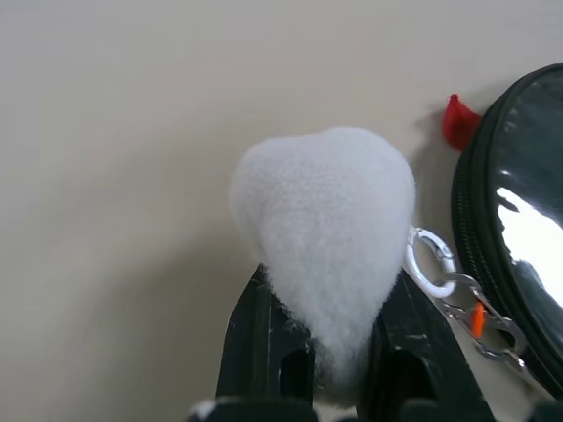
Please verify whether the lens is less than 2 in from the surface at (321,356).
No
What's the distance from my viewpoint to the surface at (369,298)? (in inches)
About 2.5 in from the camera.
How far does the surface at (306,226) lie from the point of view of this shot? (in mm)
Maybe 64 mm.
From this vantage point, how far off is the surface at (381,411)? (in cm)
The camera is 6.5 cm from the surface at (381,411).
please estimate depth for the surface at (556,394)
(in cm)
It's 12.9 cm away.
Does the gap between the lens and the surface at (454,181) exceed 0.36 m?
No
